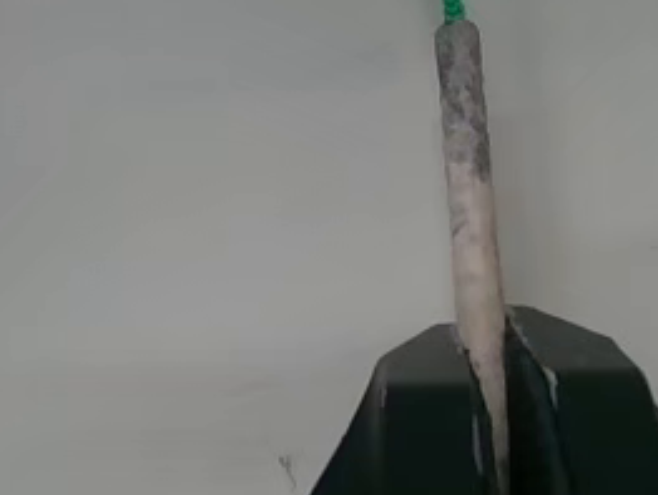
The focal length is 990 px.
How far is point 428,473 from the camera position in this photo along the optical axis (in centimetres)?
6.8

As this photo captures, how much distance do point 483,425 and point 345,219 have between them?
0.049 m

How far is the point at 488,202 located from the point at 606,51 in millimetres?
34

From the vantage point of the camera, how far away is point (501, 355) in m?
0.092

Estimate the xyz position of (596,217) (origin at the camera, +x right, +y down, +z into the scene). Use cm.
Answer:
(3.2, -0.4, 11.6)

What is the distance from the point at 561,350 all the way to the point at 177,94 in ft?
0.221

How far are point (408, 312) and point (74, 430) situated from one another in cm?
3.9

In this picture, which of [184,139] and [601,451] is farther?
[184,139]

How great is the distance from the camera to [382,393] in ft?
0.247

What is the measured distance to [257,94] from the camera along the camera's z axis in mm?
126

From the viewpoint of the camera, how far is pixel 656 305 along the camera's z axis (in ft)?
0.365

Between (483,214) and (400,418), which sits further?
(483,214)

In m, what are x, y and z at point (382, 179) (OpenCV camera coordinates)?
(0.007, -0.008, 0.119)

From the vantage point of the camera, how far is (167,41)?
0.132 m

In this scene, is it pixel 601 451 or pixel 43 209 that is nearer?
pixel 601 451

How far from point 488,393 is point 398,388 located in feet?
0.056

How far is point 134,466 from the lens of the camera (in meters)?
0.108

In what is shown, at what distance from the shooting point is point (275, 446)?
107mm

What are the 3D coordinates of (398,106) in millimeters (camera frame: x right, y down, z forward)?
(9, -17, 123)

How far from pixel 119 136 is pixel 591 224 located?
0.059 meters

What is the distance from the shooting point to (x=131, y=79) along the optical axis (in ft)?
0.427
